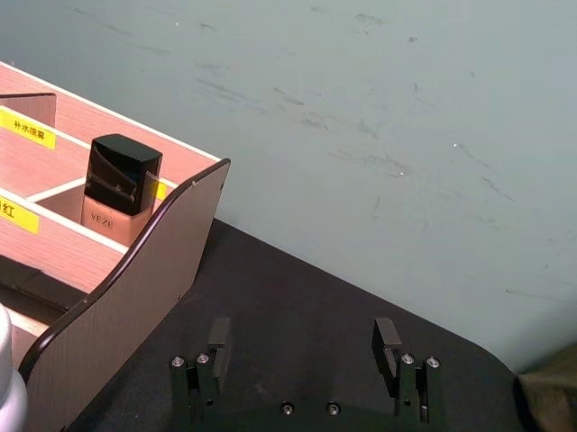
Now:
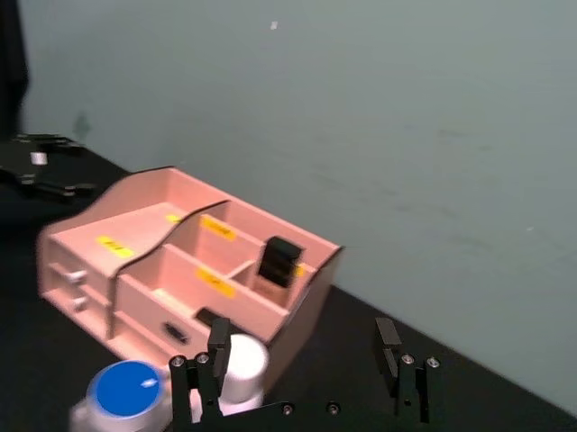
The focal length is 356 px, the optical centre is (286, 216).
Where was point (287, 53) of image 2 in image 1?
out of view
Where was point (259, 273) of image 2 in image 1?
[85, 192]
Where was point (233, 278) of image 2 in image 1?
[41, 202]
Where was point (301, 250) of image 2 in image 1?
[157, 157]
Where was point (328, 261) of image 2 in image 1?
[201, 175]
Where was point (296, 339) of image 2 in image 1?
[159, 291]
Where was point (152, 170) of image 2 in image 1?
out of view
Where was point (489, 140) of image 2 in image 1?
[414, 27]
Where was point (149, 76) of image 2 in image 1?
out of view
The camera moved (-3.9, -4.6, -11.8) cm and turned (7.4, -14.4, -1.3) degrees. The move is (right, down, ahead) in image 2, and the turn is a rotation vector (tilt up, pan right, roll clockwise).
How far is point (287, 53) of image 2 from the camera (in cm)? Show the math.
In image 1: out of view, so can't triangulate
Depth ~ 55.6 cm
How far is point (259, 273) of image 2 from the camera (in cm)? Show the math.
In image 1: (85, 192)
Lens distortion: small
Corrected for the turn = (85, 192) rotated by (-7.4, 14.4, 1.3) degrees = (191, 235)
Shift in x = 191 - 259 = -68 px
Pixels from centre = 191 - 286 = -95 px
Depth = (focal length * move right - pixels from centre * move ahead) / shift = (356 * (-3.9) - (-95) * (-11.8)) / (-68) = (-1388.4 - 1121) / (-68) = -2509.4 / (-68) = 36.9 cm
